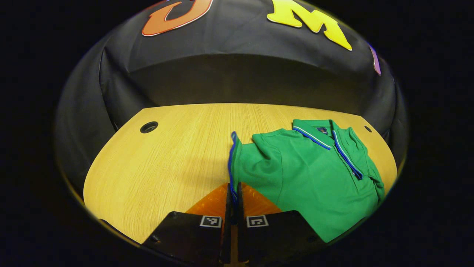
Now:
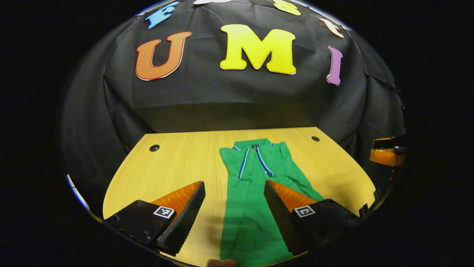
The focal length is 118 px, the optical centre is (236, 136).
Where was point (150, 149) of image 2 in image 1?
[143, 128]
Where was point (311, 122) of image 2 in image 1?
[358, 110]
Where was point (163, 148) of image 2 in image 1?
[164, 126]
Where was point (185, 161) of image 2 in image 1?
[205, 152]
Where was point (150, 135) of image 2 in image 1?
[148, 109]
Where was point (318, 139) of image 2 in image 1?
[370, 130]
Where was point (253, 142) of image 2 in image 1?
[317, 123]
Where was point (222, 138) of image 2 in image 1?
[268, 115]
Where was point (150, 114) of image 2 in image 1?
[152, 77]
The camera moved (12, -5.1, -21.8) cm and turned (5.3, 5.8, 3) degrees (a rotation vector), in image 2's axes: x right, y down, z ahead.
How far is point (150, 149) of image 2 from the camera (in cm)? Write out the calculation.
Same point in image 1: (143, 128)
Lens distortion: too large to triangulate
Estimated depth ≈ 44.4 cm
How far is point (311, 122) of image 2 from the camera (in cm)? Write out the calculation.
Same point in image 1: (358, 110)
Lens distortion: too large to triangulate
Estimated depth ≈ 60.3 cm
